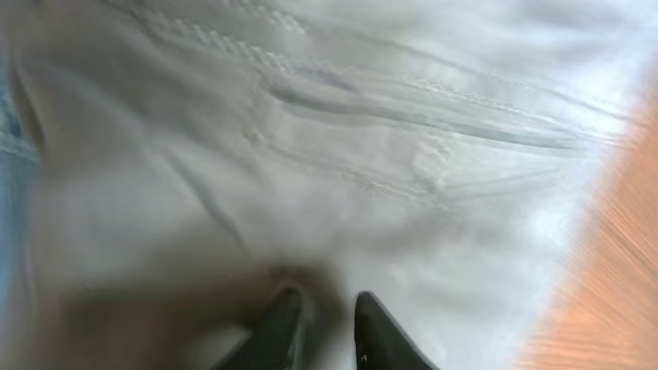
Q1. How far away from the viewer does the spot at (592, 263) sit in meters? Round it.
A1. 0.32 metres

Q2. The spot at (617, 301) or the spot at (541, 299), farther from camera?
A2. The spot at (617, 301)

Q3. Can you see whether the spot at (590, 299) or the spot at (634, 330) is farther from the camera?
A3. The spot at (634, 330)

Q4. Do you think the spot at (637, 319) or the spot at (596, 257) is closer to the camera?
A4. The spot at (596, 257)

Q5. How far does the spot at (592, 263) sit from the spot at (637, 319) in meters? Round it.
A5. 0.14 metres

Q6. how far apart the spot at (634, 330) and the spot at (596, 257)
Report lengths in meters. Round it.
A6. 0.14 metres

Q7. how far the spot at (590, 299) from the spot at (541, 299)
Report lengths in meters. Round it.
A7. 0.09 metres

